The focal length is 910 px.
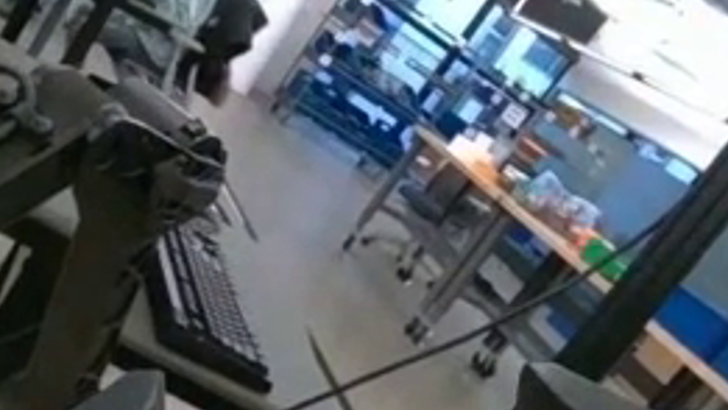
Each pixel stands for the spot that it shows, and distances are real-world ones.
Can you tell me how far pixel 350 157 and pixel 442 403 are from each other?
6.510ft

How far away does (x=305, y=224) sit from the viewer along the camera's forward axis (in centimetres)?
523.5

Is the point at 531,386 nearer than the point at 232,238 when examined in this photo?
Yes

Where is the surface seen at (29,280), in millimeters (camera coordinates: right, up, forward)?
(-377, -84, 976)

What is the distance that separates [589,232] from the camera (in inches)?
185.11

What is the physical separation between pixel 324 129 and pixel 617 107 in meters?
1.780

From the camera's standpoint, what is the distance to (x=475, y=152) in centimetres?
526.0

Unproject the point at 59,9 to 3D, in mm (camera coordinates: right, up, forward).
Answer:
(-1181, 758, 3409)

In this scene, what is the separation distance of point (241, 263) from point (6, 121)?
96.9 centimetres

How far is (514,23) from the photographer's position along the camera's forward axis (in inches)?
224.50

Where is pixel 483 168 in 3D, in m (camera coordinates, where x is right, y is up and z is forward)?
(0.631, 0.194, 5.045)

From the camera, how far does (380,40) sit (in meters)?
5.794

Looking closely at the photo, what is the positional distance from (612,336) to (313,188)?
4882mm

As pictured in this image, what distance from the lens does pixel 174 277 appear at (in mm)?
1112

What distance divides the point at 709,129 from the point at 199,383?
16.030ft

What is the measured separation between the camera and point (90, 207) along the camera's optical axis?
0.490 meters

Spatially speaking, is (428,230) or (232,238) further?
(428,230)

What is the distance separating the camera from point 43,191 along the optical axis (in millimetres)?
389

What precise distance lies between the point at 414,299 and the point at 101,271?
4958 mm

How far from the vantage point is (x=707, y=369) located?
3.617m

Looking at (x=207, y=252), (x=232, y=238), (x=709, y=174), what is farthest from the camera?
(x=232, y=238)

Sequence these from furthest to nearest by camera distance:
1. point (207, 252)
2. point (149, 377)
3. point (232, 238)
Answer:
point (232, 238) > point (207, 252) > point (149, 377)
